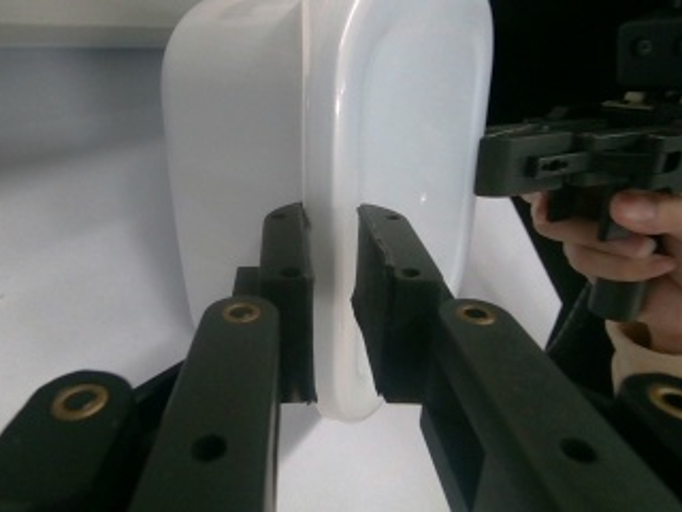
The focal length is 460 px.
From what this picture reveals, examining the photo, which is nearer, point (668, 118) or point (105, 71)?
point (105, 71)

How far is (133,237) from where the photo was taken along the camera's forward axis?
0.158m

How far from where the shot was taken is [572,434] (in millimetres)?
55

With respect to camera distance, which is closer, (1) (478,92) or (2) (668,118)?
(1) (478,92)

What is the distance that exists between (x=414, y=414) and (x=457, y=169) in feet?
0.456

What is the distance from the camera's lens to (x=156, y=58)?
0.189 metres

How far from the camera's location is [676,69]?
0.231 meters

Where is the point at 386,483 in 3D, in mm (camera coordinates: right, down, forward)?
(21, 109, 223)

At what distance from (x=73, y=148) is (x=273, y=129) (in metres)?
0.079

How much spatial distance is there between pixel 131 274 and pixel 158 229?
0.021m

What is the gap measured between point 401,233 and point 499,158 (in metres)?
0.108

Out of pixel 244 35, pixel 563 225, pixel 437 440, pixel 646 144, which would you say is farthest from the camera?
pixel 563 225

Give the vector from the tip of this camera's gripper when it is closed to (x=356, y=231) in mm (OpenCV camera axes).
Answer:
(9, -2, 17)

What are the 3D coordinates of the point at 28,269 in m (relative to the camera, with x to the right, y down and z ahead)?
(-0.092, 0.004, 0.128)

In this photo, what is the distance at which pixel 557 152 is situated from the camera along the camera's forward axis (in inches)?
7.68

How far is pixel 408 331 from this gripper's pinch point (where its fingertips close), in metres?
0.033

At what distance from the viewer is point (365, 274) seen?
10.4cm

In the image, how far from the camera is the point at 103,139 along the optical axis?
15.9 cm

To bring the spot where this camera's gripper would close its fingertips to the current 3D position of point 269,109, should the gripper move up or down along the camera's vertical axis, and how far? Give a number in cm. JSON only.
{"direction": "up", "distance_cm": 3.4}

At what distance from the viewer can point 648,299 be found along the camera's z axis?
28.0 centimetres

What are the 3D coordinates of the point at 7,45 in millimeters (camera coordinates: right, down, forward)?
(-105, -66, 136)

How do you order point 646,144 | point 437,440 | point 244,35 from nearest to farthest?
1. point 437,440
2. point 244,35
3. point 646,144

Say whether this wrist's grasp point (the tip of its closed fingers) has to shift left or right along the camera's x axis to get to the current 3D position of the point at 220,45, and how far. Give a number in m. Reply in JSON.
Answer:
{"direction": "left", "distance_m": 0.027}

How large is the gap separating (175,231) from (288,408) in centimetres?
8.5

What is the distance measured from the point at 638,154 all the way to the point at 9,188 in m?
0.225

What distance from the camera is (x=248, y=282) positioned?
9.0 cm

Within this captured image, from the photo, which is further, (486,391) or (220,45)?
(220,45)
